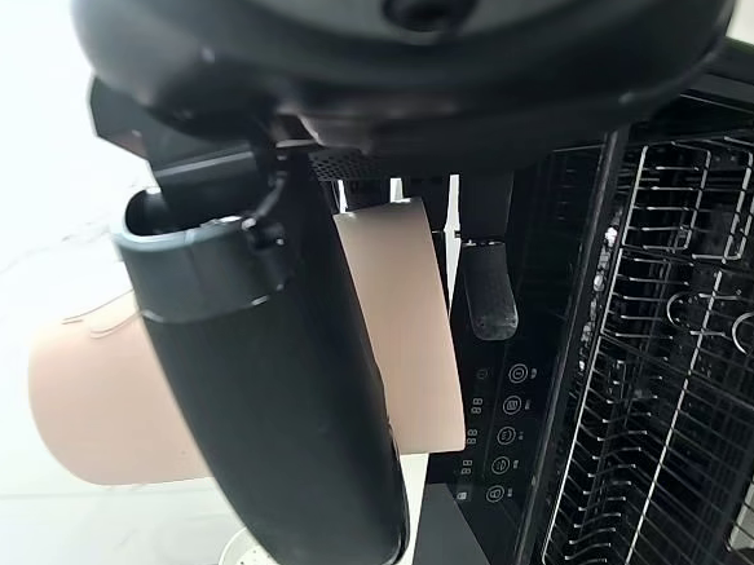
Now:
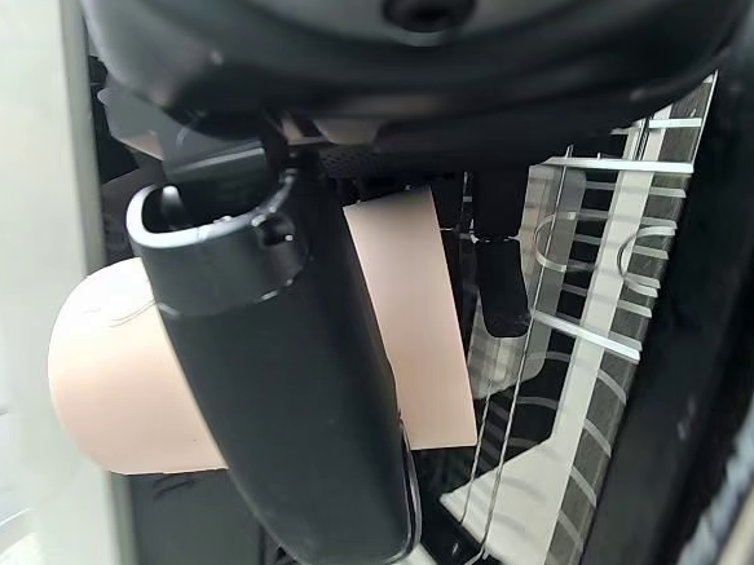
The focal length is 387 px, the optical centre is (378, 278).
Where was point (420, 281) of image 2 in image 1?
moved
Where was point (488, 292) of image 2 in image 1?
moved
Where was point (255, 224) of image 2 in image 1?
moved
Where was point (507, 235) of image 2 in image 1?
moved
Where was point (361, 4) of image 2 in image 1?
on the gripper
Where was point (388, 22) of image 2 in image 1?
on the gripper
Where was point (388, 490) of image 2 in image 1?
on the gripper
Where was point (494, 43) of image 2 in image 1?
on the gripper
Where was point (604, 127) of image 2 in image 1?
on the gripper
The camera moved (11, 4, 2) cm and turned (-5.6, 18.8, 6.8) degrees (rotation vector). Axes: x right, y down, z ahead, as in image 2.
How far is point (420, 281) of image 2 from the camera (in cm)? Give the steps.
In image 1: it moved, so can't triangulate
Estimated depth ≈ 9.4 cm
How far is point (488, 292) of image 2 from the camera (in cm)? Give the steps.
In image 1: it moved, so can't triangulate
Estimated depth ≈ 14.7 cm
